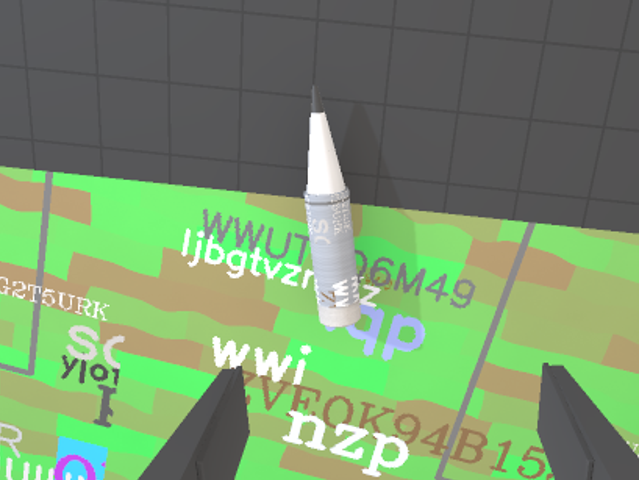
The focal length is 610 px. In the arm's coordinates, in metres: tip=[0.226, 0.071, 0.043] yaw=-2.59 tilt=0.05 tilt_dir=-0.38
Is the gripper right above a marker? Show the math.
Marker: pixel (330, 227)
Where the gripper would land: (398, 234)
Offset right in the picture ≈ -0.026 m
Offset up in the picture ≈ 0.008 m
Picture right, in the arm's axes = (cos(yaw), sin(yaw)) = (cos(-2.59), sin(-2.59)) = (-0.852, -0.524)
Picture up, in the arm's axes = (-sin(yaw), cos(yaw)) = (0.524, -0.852)
Move = offset right * picture right + offset up * picture up = -0.026 * (-0.852, -0.524) + 0.008 * (0.524, -0.852) = (0.026, 0.007) m
New position = tip + move = (0.226, 0.071) + (0.026, 0.007) = (0.252, 0.078) m
Distance to move = sqrt(0.026^2 + 0.007^2) = 0.027 m
Lined up (within 0.02 m)? 0.027 >= 0.02, so no
